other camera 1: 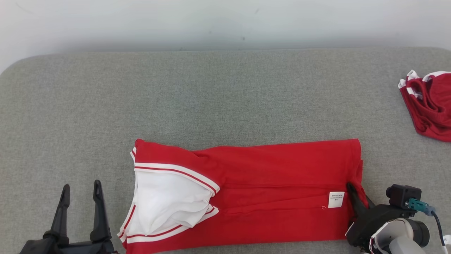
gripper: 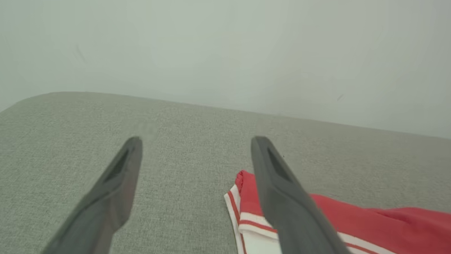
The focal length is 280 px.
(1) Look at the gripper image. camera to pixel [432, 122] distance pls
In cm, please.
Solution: 66.6 cm
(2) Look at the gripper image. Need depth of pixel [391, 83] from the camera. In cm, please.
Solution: 62.7 cm
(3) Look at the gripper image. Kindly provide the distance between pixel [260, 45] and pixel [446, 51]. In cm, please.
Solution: 37.9 cm
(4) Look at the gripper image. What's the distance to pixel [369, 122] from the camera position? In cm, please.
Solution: 66.5 cm
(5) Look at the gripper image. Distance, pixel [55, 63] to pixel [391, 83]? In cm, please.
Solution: 75.5 cm
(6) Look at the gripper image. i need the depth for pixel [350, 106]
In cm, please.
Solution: 64.9 cm
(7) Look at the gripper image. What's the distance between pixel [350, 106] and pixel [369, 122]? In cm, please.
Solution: 6.2 cm
